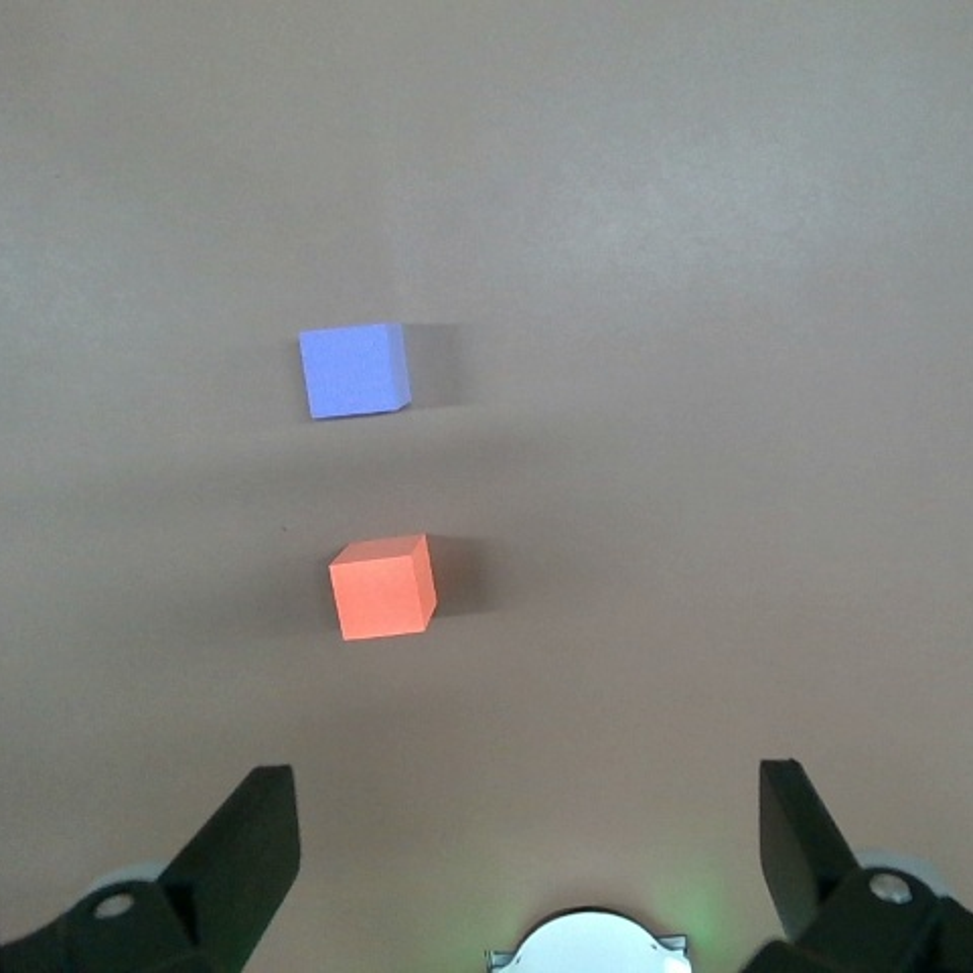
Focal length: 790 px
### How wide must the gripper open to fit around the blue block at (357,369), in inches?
Around 2.7 inches, I'd say.

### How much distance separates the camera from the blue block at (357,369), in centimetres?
Close to 54.0 centimetres.

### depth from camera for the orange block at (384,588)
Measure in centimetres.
Estimated at 57.4 centimetres.

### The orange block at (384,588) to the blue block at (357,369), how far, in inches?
About 6.3 inches apart.

